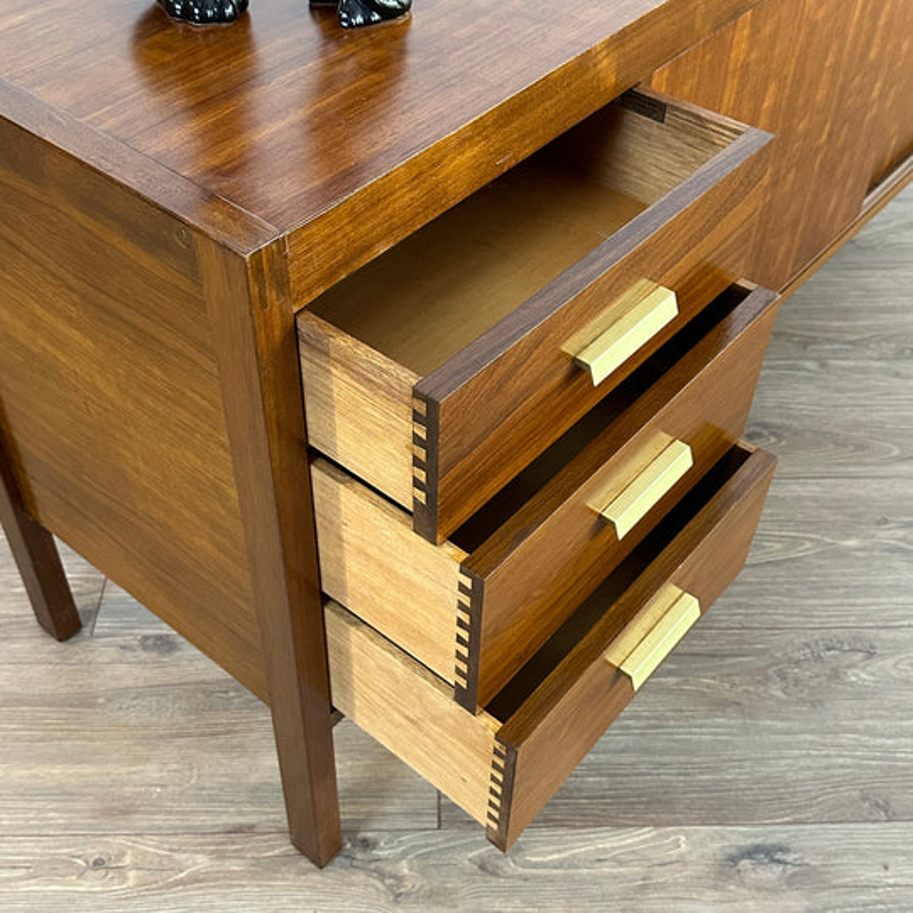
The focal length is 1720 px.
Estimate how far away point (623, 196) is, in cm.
176.0
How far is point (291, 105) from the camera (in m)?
1.414
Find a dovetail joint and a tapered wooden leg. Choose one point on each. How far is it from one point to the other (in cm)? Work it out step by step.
Dovetail joint: at (464, 631), depth: about 144.3 cm
Tapered wooden leg: at (276, 526), depth: about 146.6 cm
Difference in the image plane: about 18.2 cm
Depth difference = 146.6 - 144.3 = 2.3 cm
Distance = sqrt(difference in the image plane^2 + depth difference^2) = sqrt(18.2^2 + 2.3^2) = 18.3 cm
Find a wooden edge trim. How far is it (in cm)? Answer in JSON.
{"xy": [589, 267], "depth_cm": 140.7}
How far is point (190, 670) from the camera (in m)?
2.119
